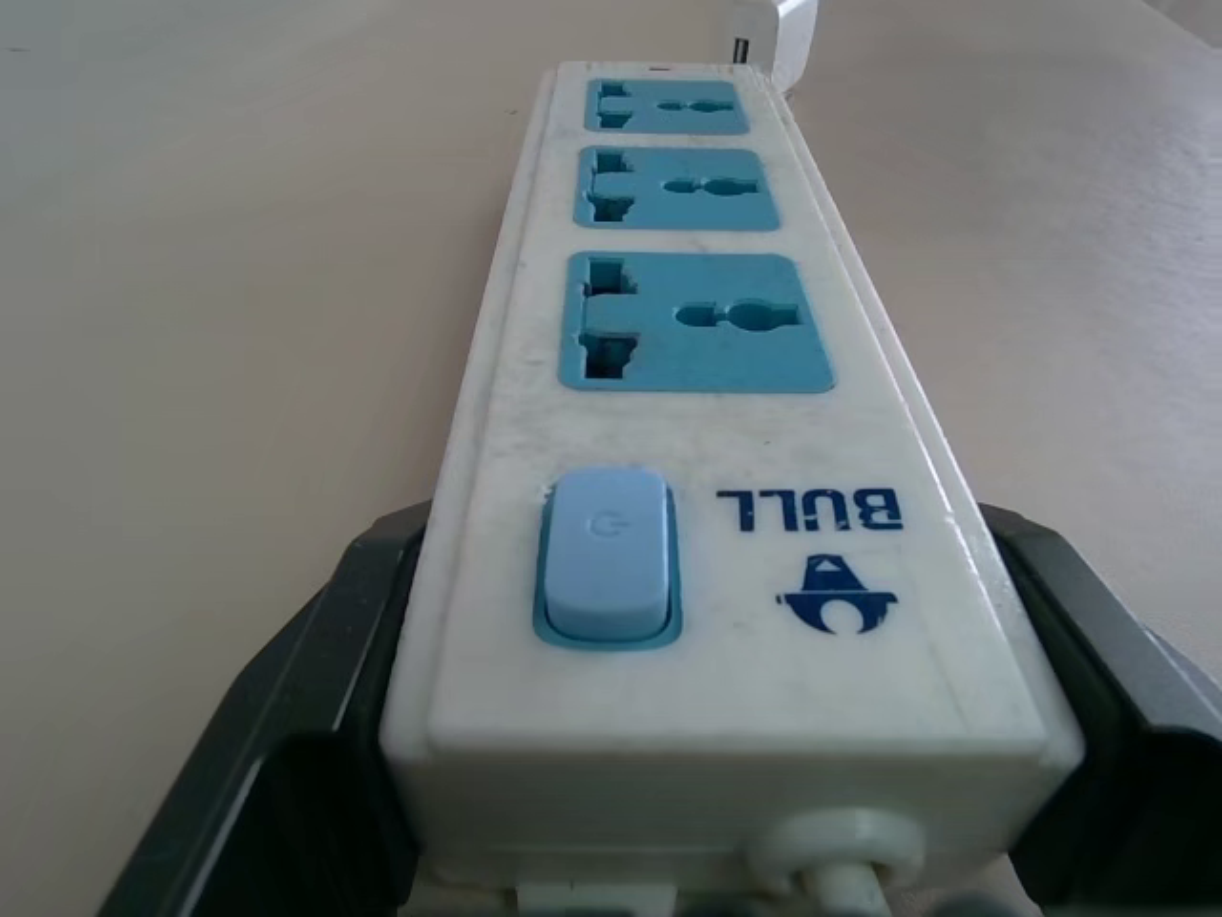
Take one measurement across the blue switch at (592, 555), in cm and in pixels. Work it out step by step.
Actual span ≈ 1.1 cm
Edges: (543, 555), (673, 555)
Apparent span = 673 - 543 = 130 px
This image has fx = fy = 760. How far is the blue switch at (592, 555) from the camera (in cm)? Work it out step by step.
Distance = focal length × actual span / apparent span = 760 × 1.1 / 130 = 6.4 cm
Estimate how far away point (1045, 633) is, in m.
0.07
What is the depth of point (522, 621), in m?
0.06
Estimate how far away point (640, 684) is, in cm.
6.0
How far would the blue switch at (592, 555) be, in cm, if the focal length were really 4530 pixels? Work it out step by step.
Distance = focal length × actual span / apparent span = 4530 × 1.1 / 130 = 38.3 cm
